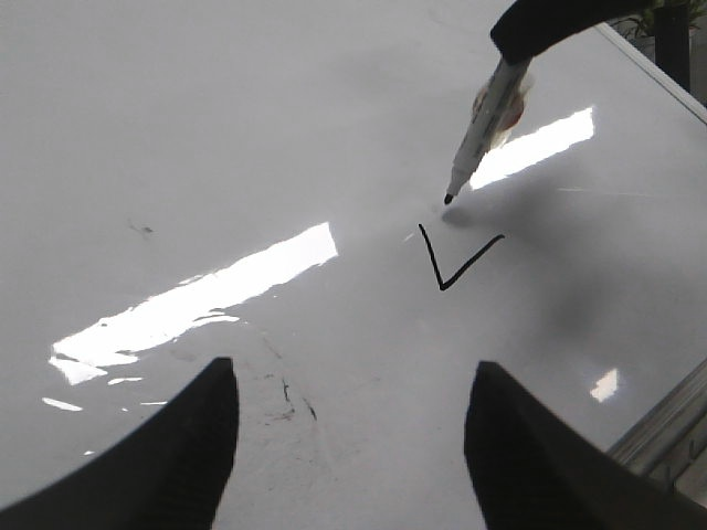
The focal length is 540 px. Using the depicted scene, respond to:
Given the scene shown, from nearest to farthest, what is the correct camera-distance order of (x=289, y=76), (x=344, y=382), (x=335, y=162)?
(x=344, y=382) < (x=335, y=162) < (x=289, y=76)

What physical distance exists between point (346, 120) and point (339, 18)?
115 millimetres

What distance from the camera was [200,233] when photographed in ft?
0.961

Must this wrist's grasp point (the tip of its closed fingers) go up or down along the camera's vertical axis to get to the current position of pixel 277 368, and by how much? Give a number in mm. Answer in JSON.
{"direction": "down", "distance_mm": 27}

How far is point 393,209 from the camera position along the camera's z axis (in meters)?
0.342

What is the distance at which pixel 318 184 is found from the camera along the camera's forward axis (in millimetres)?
335

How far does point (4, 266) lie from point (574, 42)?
0.506 metres

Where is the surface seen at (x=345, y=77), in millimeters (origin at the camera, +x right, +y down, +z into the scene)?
(-7, -121, 400)

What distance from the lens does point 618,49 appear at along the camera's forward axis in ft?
1.782

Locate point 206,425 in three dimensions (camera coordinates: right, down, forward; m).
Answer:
(-0.024, 0.030, 0.089)

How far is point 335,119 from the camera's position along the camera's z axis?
37.2 cm

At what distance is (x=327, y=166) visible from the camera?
0.346 metres

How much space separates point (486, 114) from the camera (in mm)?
306

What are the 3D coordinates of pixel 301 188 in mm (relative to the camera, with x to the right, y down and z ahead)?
(-32, -33, 330)

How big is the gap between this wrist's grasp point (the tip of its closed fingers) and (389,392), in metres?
0.161

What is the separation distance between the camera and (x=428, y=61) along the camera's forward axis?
1.448 ft

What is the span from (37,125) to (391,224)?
207 millimetres

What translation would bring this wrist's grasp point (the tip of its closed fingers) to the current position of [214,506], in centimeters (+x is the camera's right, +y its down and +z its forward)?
(-2.4, 1.4, -1.9)

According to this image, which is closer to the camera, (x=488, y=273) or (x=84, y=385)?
(x=84, y=385)

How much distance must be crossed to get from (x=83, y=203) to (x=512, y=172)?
0.914 feet

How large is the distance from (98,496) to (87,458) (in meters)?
0.182

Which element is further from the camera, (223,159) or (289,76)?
(289,76)

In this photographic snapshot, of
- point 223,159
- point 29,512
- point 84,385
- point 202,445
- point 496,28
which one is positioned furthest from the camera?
point 223,159

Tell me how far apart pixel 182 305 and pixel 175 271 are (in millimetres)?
20

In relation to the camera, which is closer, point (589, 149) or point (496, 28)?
point (496, 28)

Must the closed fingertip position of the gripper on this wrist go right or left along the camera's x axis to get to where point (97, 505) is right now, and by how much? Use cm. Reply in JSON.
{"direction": "left", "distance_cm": 2.9}

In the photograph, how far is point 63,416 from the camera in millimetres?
226
